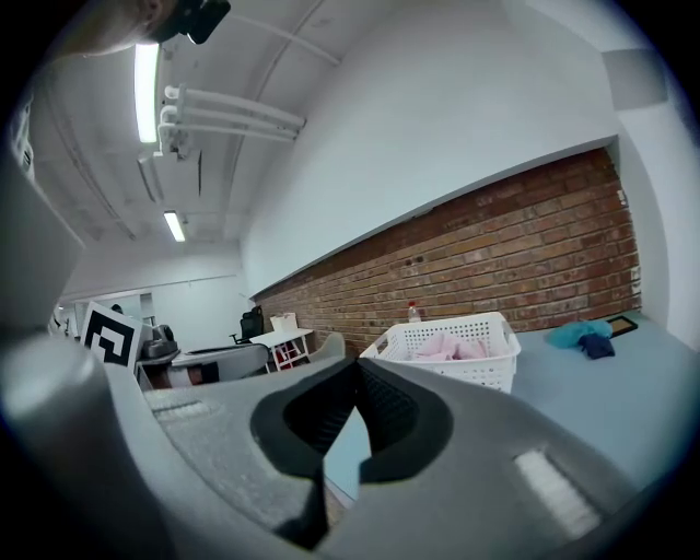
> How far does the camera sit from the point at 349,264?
126.4 centimetres.
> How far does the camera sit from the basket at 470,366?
24.3 centimetres.
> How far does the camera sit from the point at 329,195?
110.8 centimetres.
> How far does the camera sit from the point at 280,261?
190.0 centimetres.
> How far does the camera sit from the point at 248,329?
299.9 centimetres.
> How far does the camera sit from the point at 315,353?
138.1 centimetres.
